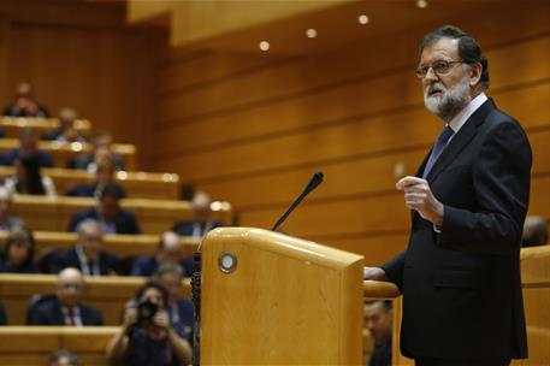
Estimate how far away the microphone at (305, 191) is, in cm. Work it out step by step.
Edges: (322, 171), (274, 231)
Actual size parallel to the image plane ≈ 13.3 cm
Size in the image = √((322 - 274)² + (231 - 171)²) = 77 px
Focal length ≈ 2310 px
Depth = focal length × actual size / size in the image = 2310 × 13.3 / 77 = 399.0 cm
